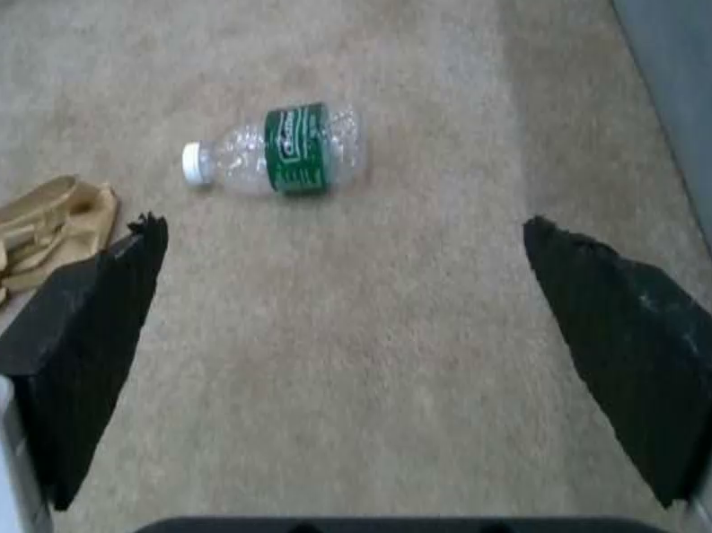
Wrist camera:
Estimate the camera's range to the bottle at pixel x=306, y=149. 39.8 cm
